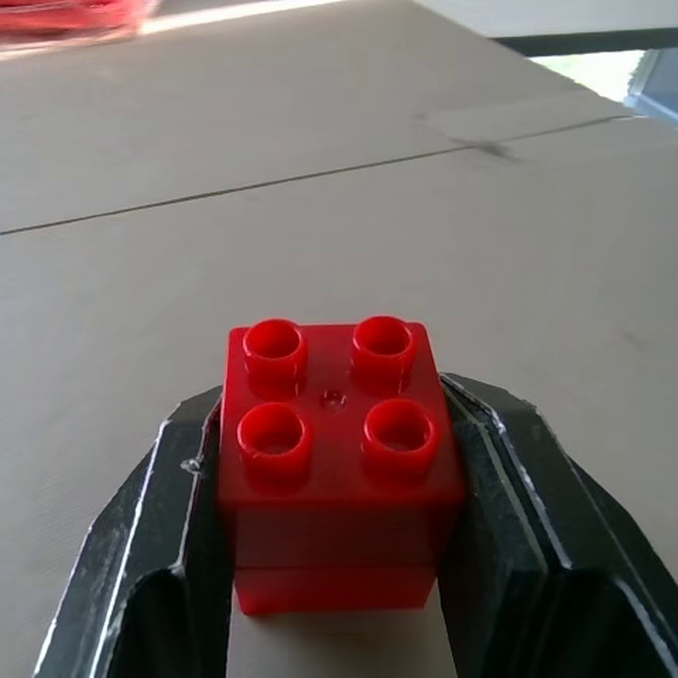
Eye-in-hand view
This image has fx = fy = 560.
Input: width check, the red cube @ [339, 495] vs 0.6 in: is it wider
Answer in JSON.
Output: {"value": true}
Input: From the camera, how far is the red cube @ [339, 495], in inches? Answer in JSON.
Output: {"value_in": 2.6}
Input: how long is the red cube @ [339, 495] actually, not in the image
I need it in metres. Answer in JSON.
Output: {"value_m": 0.044}
